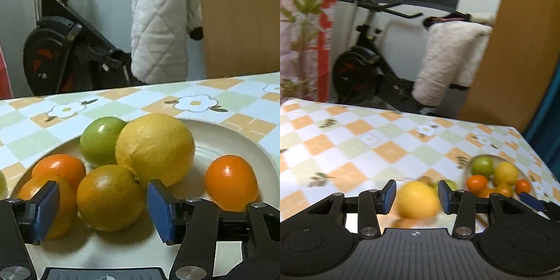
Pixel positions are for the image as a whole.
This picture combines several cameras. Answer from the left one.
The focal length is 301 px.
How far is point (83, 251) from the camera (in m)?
0.183
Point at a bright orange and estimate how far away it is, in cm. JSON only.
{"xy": [232, 183], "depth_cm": 17.4}
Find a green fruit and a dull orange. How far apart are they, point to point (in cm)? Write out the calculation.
Green fruit: pixel (102, 139), depth ~ 24.4 cm
Dull orange: pixel (109, 197), depth ~ 17.4 cm
Gap in the image plane ~ 3.0 cm
Depth gap = 24.4 - 17.4 = 7.0 cm
Straight-line distance = sqrt(gap in the image plane**2 + depth gap**2) = sqrt(3.0**2 + 7.0**2) = 7.6 cm
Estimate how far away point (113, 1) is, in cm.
137.0
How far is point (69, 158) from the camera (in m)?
0.229
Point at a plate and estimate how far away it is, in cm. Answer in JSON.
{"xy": [246, 145], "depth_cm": 21.7}
